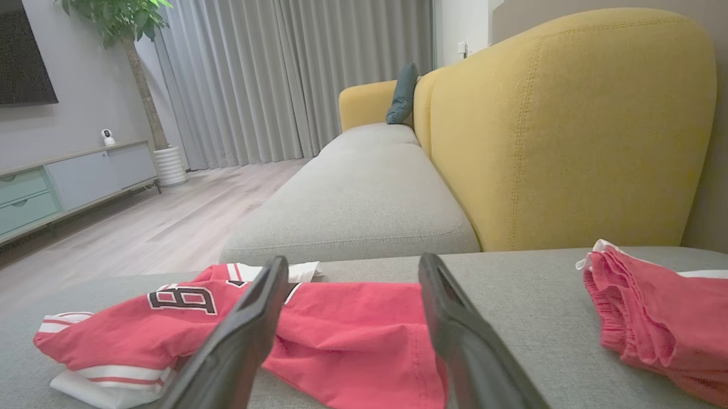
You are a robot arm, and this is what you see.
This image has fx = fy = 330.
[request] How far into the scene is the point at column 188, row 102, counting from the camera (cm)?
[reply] 389.7 centimeters
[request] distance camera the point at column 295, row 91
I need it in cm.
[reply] 379.1 centimeters
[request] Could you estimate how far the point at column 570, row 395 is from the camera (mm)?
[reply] 221 millimeters
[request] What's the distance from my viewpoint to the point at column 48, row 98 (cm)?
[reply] 227.9 centimeters
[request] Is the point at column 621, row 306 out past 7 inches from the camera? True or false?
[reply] true
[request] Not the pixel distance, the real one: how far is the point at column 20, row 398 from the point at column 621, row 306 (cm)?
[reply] 54.0 centimeters
